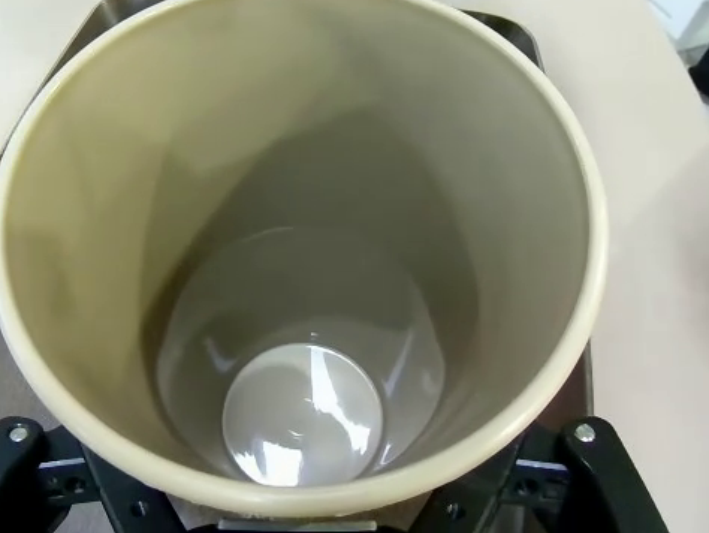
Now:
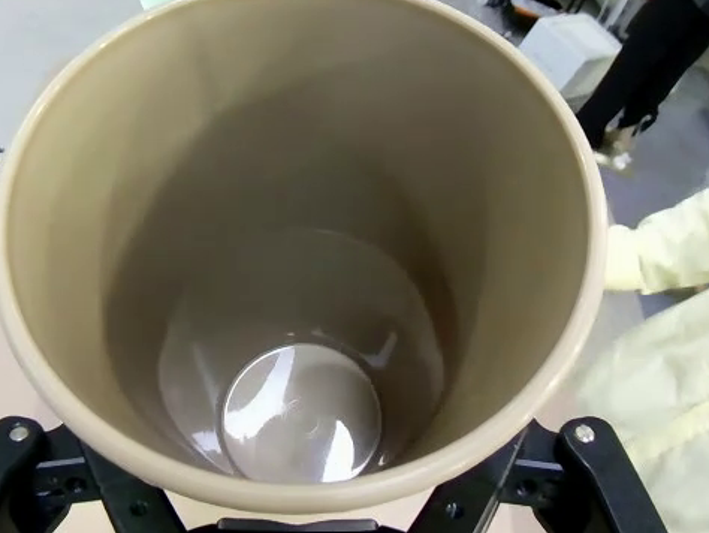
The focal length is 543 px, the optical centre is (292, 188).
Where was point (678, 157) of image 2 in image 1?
out of view
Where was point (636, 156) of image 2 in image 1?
out of view
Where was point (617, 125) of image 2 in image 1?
out of view
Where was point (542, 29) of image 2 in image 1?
out of view
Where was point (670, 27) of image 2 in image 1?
out of view
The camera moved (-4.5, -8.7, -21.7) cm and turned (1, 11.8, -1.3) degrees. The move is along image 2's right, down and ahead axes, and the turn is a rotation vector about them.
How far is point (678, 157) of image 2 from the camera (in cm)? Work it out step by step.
In image 1: out of view, so can't triangulate
Depth by eye ~ 211.1 cm
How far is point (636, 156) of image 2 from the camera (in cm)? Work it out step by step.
In image 1: out of view, so can't triangulate
Depth by eye ~ 205.1 cm
